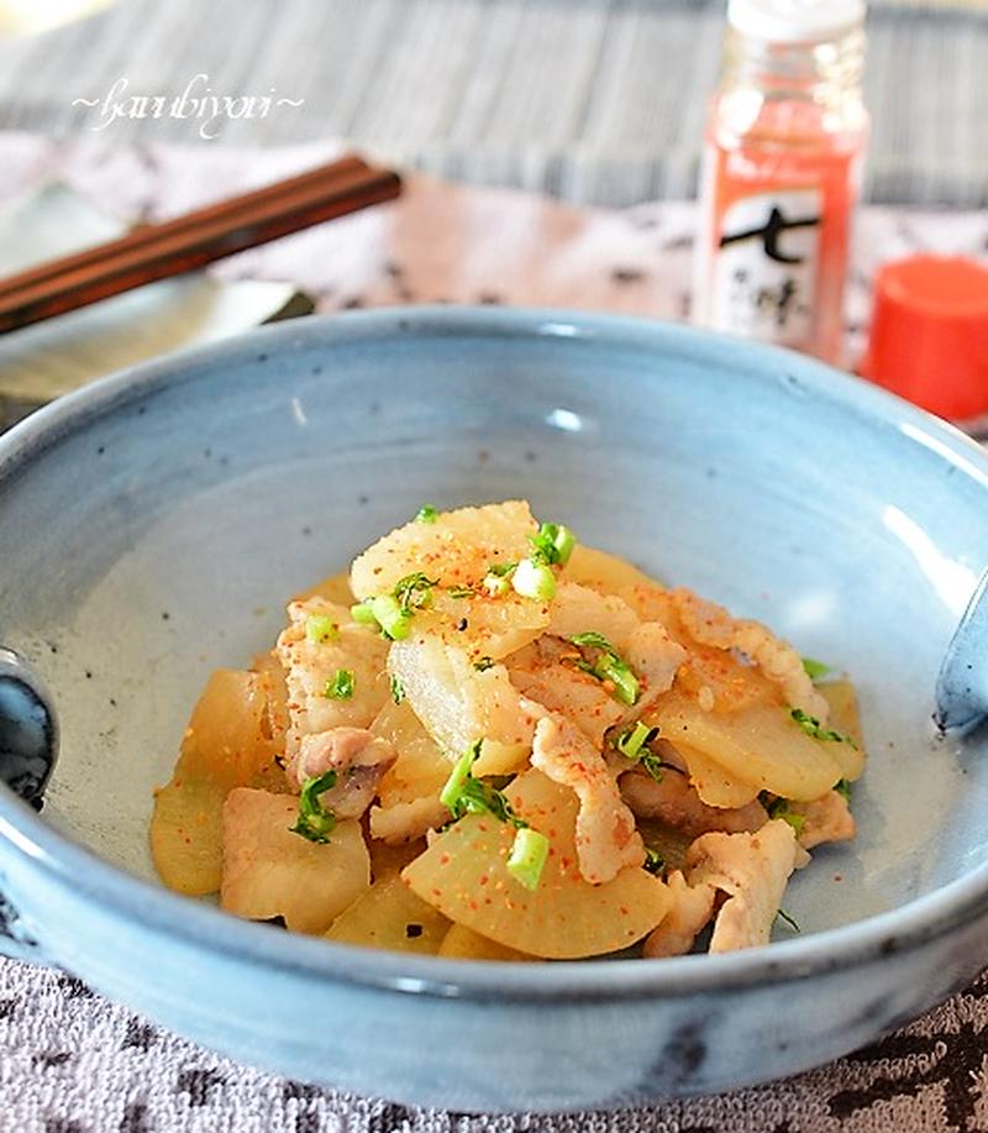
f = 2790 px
> Say the depth of the cooked dish in bowl at (511, 758). Answer in centimeters. Answer in a sentence.
The camera is separated from the cooked dish in bowl at (511, 758) by 50.7 cm.
> How far into the scene is the bottle label at (768, 266), counting from the camera? Answer in centimeters. Answer in a sentence.
The distance between the lens and the bottle label at (768, 266) is 71.0 cm.
> camera to the point at (125, 691) distance pls
Answer in centimeters. Answer in a sentence.
The depth of the point at (125, 691) is 57.3 cm.
> Can you tell how far the point at (723, 234) is from the camera? Answer in centimeters. Answer in a sentence.
In camera coordinates, the point at (723, 234) has a depth of 71.1 cm.
> Along the viewing direction, how far away is the point at (747, 321)? Answer in centimeters. Answer in a sentence.
The estimated depth of the point at (747, 321) from the camera is 72.1 cm.
> How far from the camera would you say the point at (730, 935) is? Answer in centimeters. Answer in a sentence.
Along the camera's viewing axis, the point at (730, 935) is 49.2 cm out.
